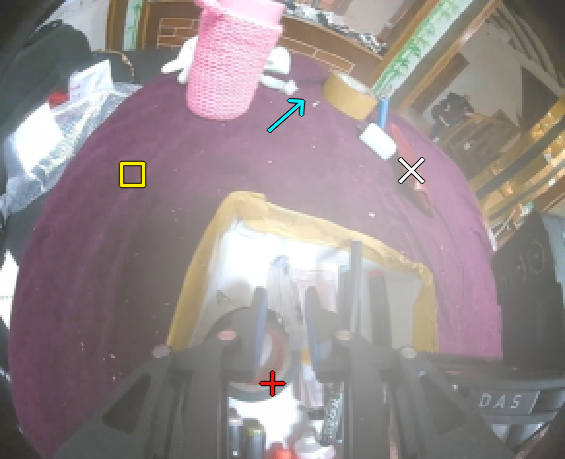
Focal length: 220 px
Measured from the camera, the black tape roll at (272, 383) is 11.1 cm away.
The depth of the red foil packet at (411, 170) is 26.9 cm.
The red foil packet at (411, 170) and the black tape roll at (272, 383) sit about 31.6 cm from each other.
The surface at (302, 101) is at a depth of 29.0 cm.
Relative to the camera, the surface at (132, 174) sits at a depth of 14.5 cm.
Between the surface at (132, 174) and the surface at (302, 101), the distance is 26.7 cm.
